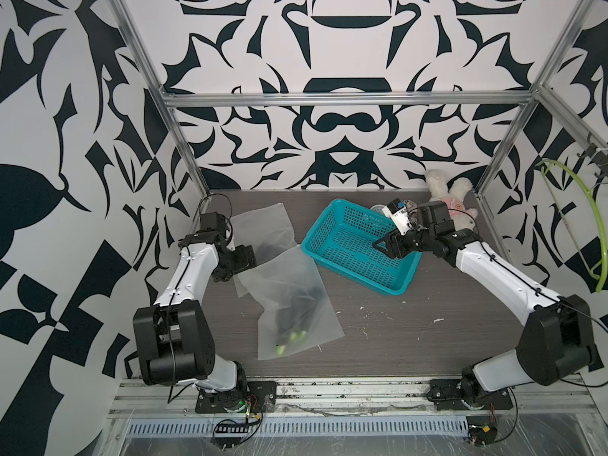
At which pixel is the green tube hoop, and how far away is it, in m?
(551, 162), 0.851 m
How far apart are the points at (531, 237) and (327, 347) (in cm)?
75.3
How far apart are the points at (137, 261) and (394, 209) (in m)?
0.752
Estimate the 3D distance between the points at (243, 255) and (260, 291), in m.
0.134
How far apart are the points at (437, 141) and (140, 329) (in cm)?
105.2
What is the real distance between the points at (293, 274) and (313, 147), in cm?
48.3
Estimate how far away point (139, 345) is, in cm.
42.5
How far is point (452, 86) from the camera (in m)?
0.932
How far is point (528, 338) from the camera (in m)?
0.455
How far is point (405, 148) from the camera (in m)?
1.120
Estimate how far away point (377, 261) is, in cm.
100.5
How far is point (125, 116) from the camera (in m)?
0.793
